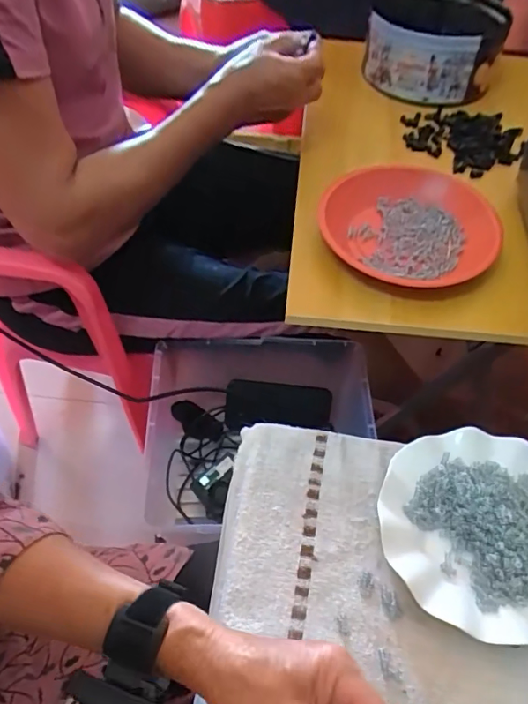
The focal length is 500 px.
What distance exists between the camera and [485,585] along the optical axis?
1.170ft

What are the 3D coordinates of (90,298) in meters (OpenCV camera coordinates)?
(-0.206, -0.050, 0.637)

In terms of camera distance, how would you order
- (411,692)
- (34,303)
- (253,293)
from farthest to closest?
(253,293) > (34,303) > (411,692)

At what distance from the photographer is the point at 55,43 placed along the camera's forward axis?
564 mm

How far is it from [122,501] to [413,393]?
2.241ft

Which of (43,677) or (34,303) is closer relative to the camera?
(43,677)

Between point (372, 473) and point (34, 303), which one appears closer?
point (372, 473)

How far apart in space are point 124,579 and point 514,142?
2.390 ft

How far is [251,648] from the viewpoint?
0.26m

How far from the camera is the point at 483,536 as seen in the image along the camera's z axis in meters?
0.37

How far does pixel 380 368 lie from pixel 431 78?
410 mm

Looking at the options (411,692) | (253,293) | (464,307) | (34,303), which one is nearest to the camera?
(411,692)

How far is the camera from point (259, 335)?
0.74 m

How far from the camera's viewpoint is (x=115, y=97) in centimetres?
69.5

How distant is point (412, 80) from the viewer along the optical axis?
0.79 m

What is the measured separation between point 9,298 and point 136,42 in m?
0.41

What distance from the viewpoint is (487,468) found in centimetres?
42.5

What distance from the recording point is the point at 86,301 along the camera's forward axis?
63.8 centimetres

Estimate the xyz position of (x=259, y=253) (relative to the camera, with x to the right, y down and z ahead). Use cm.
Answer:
(-0.4, -14.4, 90.2)

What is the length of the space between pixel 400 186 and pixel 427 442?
0.33m

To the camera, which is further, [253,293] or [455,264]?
[253,293]

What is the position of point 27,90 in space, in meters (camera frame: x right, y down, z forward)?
(-0.196, -0.203, 0.493)

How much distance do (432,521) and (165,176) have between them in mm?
525
